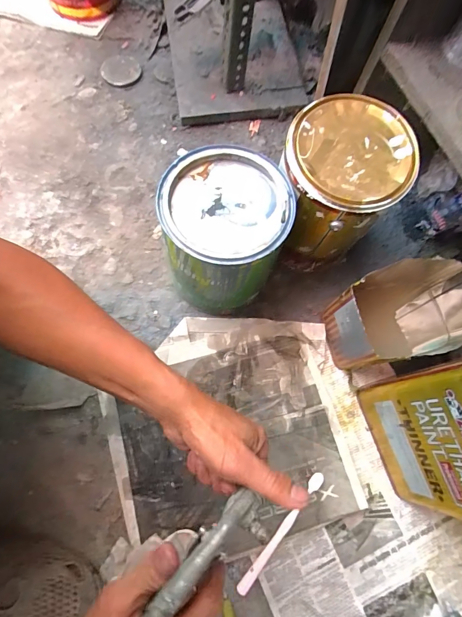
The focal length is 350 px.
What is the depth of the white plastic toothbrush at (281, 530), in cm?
47.6
